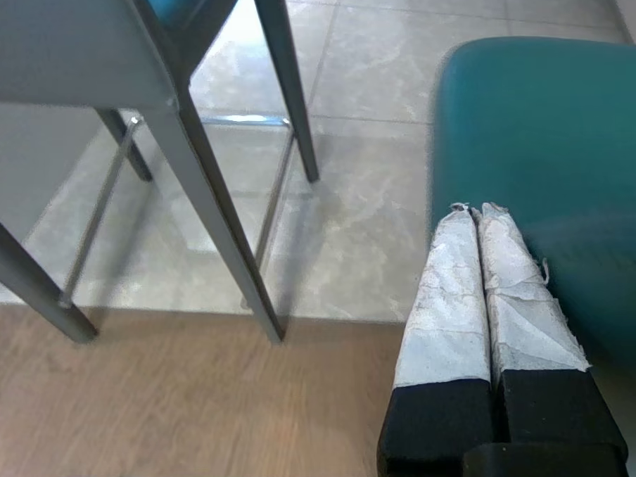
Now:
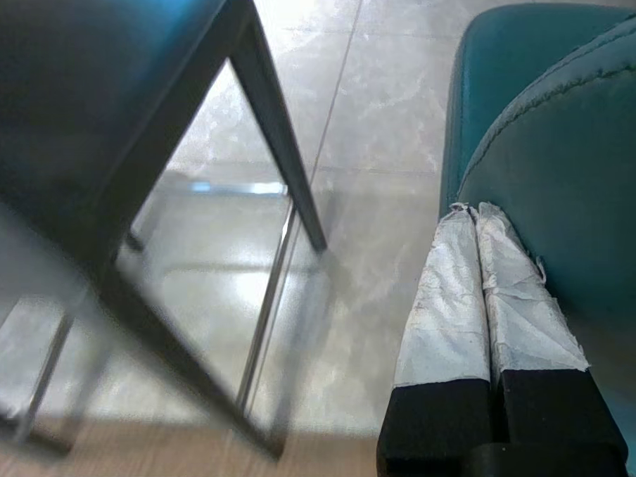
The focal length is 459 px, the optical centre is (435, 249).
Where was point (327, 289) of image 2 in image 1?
[320, 211]
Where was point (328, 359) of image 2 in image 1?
[322, 265]
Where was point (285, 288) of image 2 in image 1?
[284, 209]
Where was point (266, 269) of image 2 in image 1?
[265, 194]
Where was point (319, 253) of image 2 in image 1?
[313, 183]
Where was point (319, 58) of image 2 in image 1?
[308, 26]
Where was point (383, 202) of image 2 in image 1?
[369, 144]
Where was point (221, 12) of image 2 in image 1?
out of view
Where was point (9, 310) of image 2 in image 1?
[34, 225]
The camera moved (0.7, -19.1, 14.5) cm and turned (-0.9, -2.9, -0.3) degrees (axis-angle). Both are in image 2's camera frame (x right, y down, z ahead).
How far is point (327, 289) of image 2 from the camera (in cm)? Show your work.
In image 1: (320, 211)
Lens distortion: small
With the camera's turn undone = (320, 211) rotated by (0.9, 2.9, 0.3) degrees = (344, 204)
Parallax in y = 204 - 289 = -85 px
Pixels from centre = 204 - 249 = -45 px
Depth = (focal length * move down - pixels from centre * move ahead) / parallax = (459 * (-19.1) - (-45) * 14.5) / (-85) = (-8766.9 - (-652.5)) / (-85) = -8114.4 / (-85) = 95.5 cm
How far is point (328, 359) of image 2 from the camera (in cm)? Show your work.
In image 1: (322, 265)
Lens distortion: small
With the camera's turn undone = (322, 265) rotated by (0.9, 2.9, 0.3) degrees = (346, 257)
Parallax in y = 257 - 359 = -102 px
Pixels from centre = 257 - 249 = 8 px
Depth = (focal length * move down - pixels from centre * move ahead) / parallax = (459 * (-19.1) - 8 * 14.5) / (-102) = (-8766.9 - 116) / (-102) = -8882.9 / (-102) = 87.1 cm
